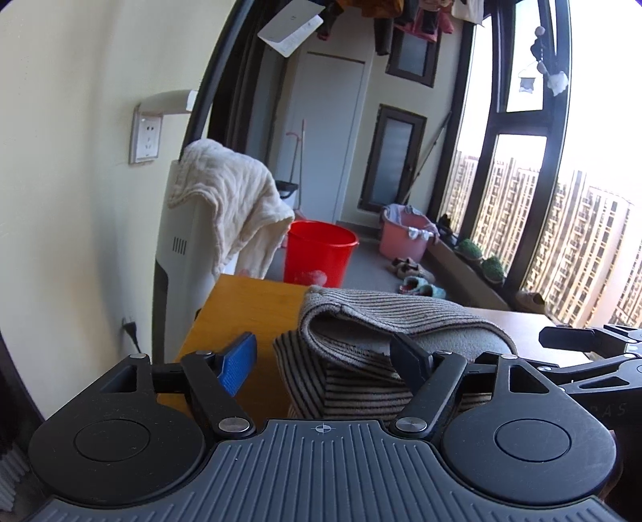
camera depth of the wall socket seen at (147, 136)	47.8 cm
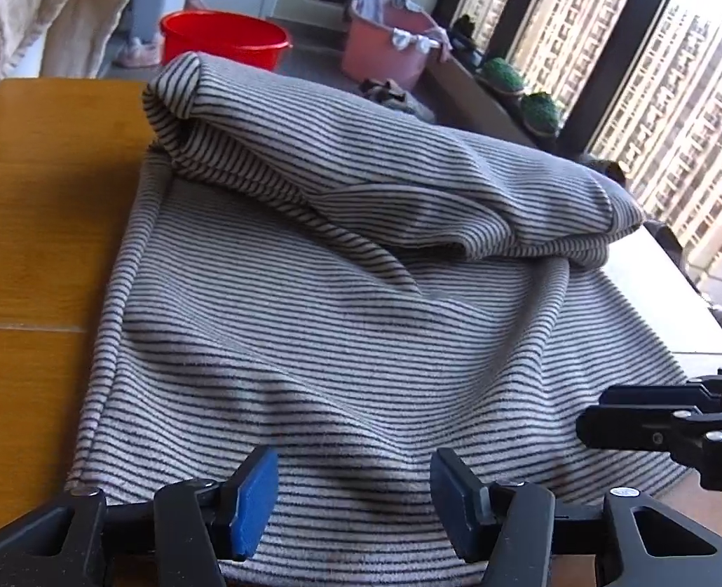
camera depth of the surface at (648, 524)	8.0 cm
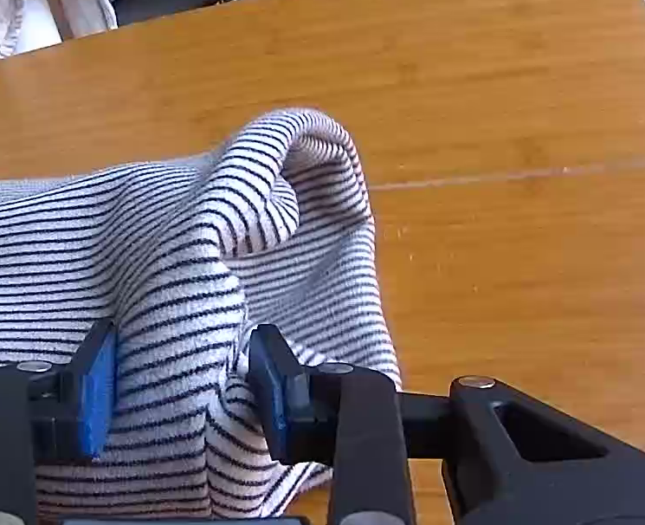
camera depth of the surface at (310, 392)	10.3 cm
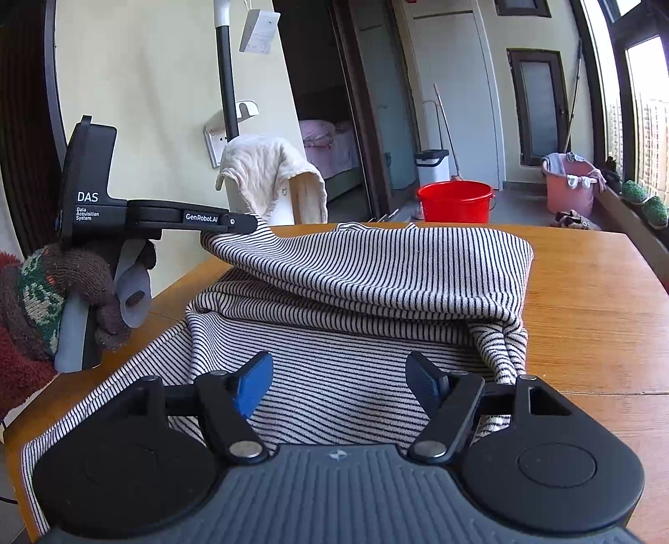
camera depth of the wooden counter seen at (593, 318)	18.0 cm
